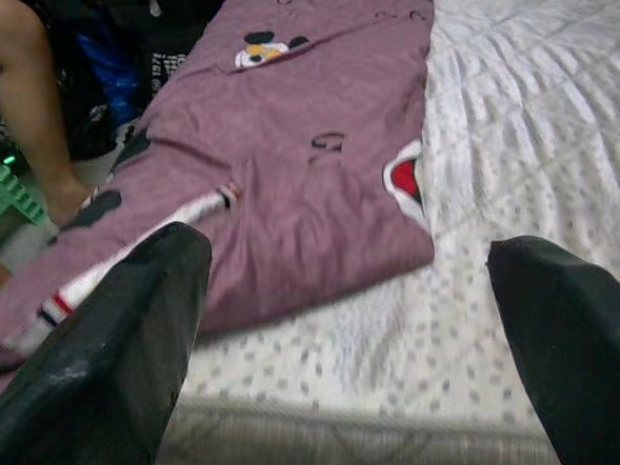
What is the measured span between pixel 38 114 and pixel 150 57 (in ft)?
1.037

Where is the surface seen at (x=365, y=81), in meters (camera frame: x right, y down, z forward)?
(0.078, -0.211, 0.592)

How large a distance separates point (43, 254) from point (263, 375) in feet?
0.888

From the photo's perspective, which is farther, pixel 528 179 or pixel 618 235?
pixel 528 179

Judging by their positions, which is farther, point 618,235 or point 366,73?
point 366,73

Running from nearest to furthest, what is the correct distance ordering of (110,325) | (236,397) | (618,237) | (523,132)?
1. (110,325)
2. (236,397)
3. (618,237)
4. (523,132)

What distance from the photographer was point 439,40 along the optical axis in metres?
0.708

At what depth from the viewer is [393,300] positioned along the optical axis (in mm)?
363

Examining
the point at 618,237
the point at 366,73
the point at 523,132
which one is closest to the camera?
the point at 618,237

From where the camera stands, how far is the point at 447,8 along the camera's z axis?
79.7 cm

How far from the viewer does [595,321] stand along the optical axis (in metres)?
0.064

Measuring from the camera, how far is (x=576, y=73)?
0.584 m

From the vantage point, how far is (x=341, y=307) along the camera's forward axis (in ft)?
1.197

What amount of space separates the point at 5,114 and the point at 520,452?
1108mm

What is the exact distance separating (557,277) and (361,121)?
0.471m

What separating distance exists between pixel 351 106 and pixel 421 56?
0.609 ft

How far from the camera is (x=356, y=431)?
0.296m

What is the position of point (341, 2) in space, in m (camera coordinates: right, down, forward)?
(0.062, -0.447, 0.825)

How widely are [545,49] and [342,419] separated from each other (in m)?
0.631

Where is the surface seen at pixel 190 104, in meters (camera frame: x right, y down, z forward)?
(-0.171, -0.183, 0.614)

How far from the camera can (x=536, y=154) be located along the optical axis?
0.476 m

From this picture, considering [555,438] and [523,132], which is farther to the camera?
[523,132]

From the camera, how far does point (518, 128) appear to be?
1.678 ft
